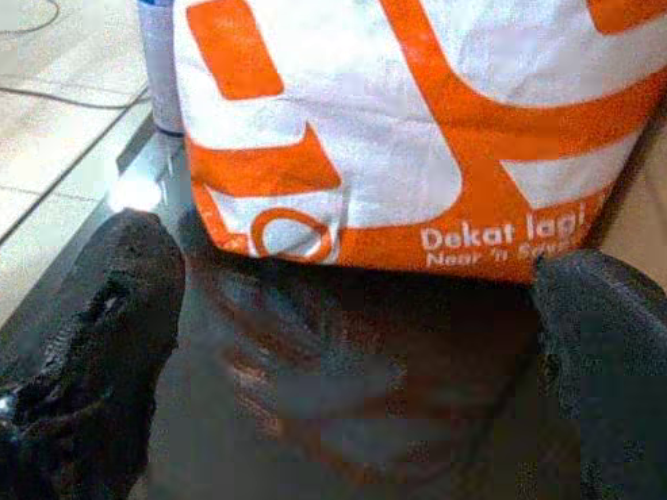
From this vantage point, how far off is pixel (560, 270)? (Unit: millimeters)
About 95 millimeters.
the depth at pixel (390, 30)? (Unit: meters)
Somewhere near 0.259 meters.
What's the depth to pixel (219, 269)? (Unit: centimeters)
Its depth is about 38.1 centimeters.
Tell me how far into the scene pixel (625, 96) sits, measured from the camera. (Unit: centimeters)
26.7 centimeters.
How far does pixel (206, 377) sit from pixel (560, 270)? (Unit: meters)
Around 0.265 meters.
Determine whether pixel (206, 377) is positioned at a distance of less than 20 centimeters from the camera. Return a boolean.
false
